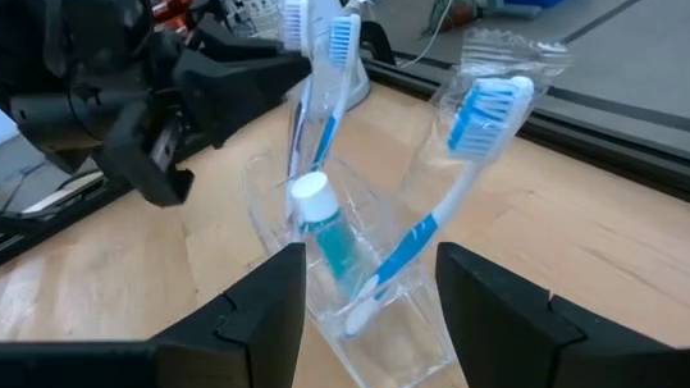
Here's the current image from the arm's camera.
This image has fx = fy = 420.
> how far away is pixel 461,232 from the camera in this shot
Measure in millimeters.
About 291 mm.
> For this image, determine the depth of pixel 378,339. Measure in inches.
About 9.8 in.
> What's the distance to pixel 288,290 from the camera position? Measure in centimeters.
About 8.0 cm.
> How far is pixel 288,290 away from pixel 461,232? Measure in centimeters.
About 23.1 cm.
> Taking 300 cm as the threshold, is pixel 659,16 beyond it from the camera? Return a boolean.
False
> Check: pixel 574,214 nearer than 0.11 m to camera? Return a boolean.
False
